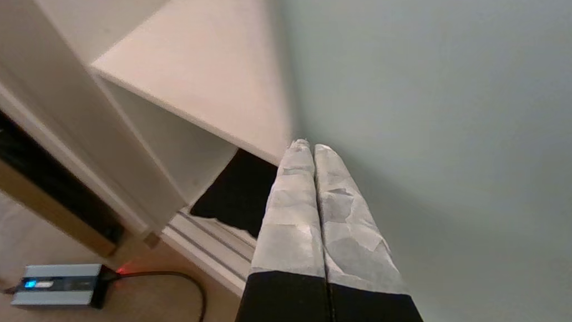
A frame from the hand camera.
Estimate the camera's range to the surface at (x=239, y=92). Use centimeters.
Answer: 48.1 centimeters.
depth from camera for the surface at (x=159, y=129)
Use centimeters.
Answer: Somewhere near 75.9 centimeters.
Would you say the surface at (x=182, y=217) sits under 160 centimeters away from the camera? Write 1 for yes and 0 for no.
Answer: 1
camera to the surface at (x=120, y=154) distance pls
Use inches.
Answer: 28.9 inches or so.
